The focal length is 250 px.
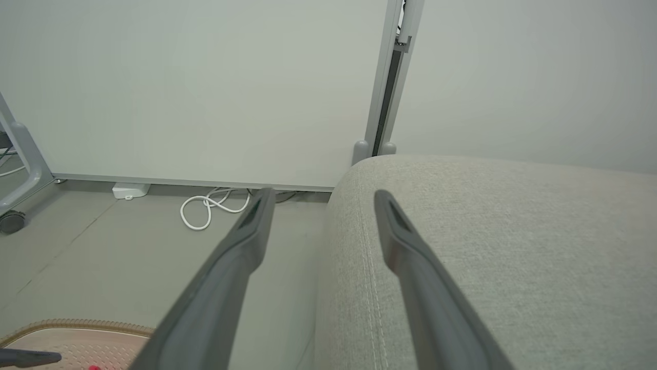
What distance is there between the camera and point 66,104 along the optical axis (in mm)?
614

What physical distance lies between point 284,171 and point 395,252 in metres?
0.68

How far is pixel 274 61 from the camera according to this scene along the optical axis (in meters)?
0.57

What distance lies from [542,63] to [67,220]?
1.31 metres

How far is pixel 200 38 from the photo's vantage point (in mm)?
542

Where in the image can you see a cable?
[208,205]

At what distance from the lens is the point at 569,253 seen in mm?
213

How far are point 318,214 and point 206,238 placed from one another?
32.3 centimetres

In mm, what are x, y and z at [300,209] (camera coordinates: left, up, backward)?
(80, -83, -796)

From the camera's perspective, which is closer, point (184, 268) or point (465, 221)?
point (465, 221)

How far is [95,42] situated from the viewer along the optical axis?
538mm

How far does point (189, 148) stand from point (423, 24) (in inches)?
25.97

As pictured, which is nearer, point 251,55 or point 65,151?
point 251,55

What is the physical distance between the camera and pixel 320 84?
601mm

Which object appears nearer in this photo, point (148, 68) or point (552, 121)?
point (148, 68)

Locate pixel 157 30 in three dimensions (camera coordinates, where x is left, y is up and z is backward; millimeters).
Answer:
(365, 333, -530)

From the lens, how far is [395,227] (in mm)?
83

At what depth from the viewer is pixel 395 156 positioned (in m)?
0.41
